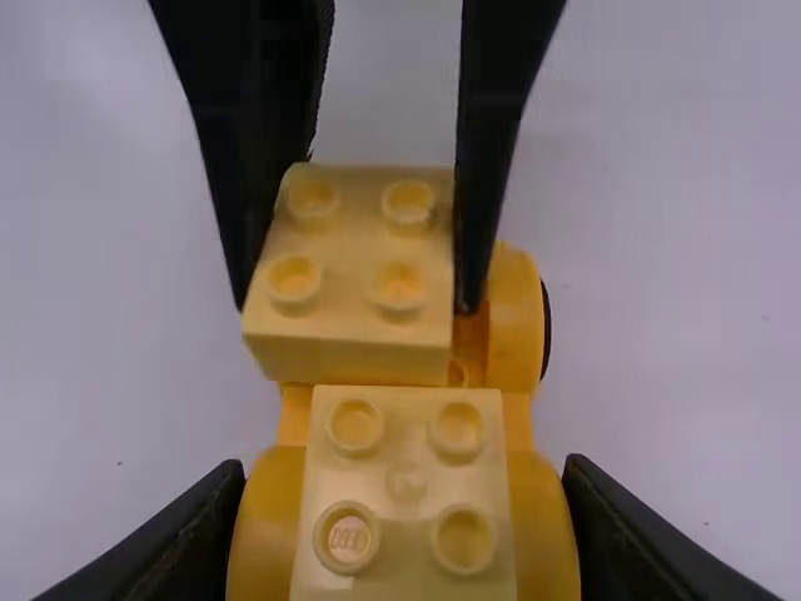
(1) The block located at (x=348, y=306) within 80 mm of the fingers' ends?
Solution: yes
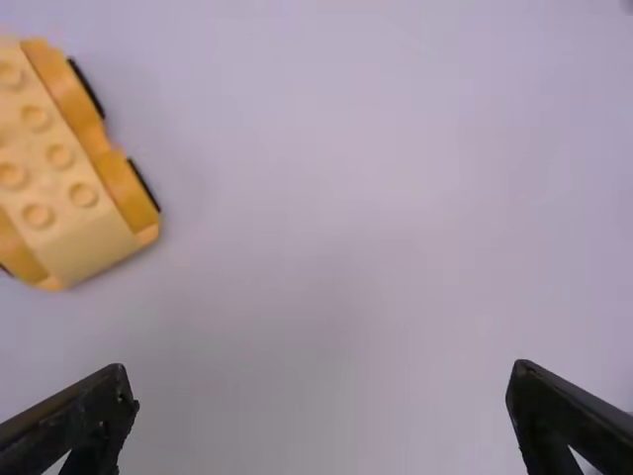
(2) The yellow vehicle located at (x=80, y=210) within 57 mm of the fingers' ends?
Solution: no
